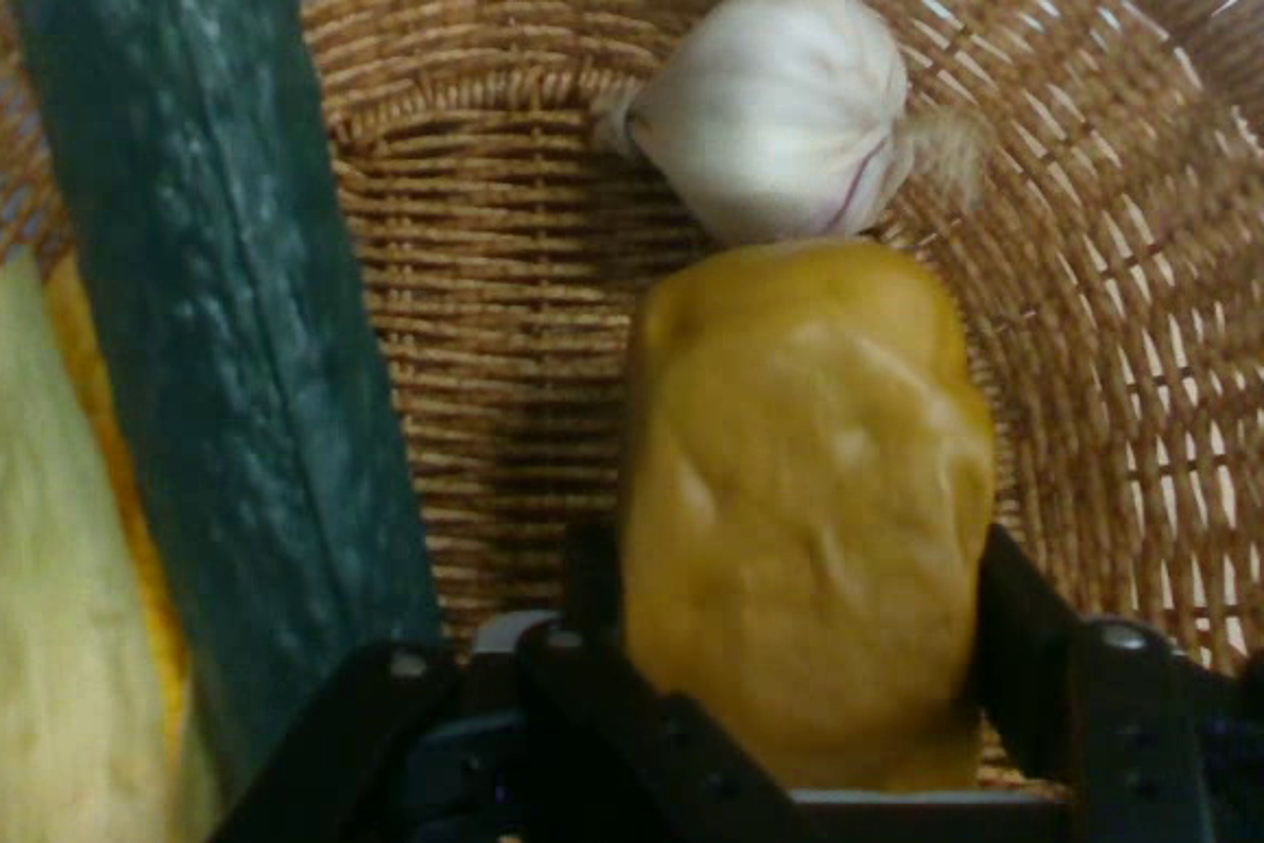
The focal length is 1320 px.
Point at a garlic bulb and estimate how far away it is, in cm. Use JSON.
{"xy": [778, 105], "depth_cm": 21.5}
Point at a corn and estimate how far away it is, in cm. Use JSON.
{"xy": [18, 588], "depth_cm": 20.0}
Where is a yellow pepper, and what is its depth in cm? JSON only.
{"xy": [806, 501], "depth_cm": 15.5}
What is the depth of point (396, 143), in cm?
26.1
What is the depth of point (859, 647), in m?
0.155
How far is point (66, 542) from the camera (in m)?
0.202
